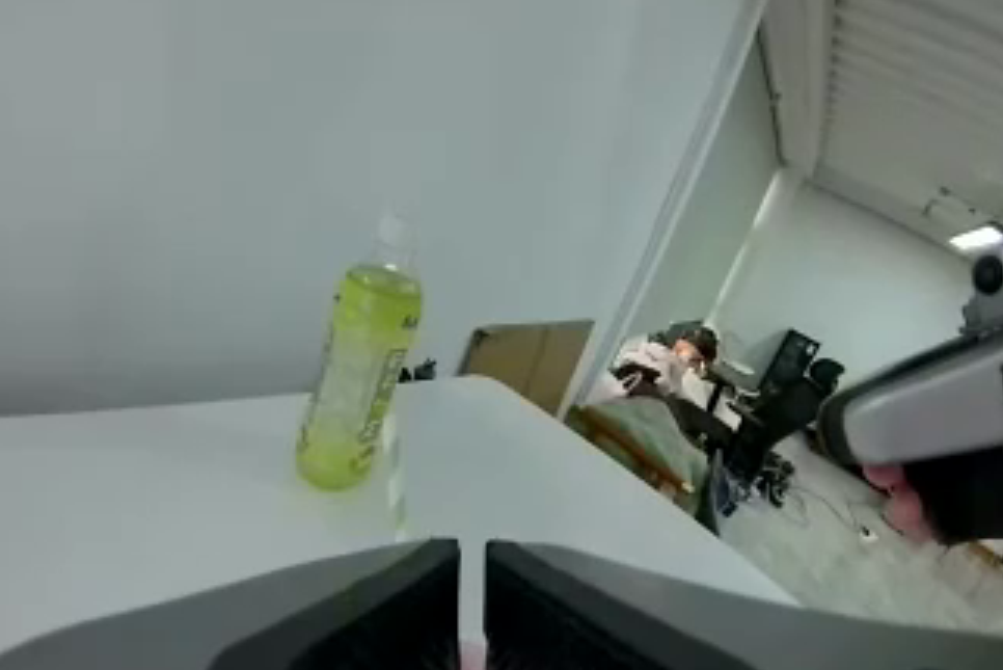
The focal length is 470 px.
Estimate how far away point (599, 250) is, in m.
1.242
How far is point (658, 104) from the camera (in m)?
1.111
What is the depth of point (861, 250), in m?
4.093
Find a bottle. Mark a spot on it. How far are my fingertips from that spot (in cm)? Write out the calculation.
Where the fingertips would meet: pixel (506, 542), depth ≈ 11.0 cm
Bottle: pixel (378, 310), depth ≈ 30.8 cm
Ahead = object depth - fingertip depth = 30.8 - 11.0 = 19.8 cm
Right of the fingertips ≈ -7.1 cm
Down from the fingertips ≈ -6.4 cm
Total distance = √(ahead² + right² + down²) = √(19.8² + (-7.1)² + (-6.4)²) = 22.0 cm
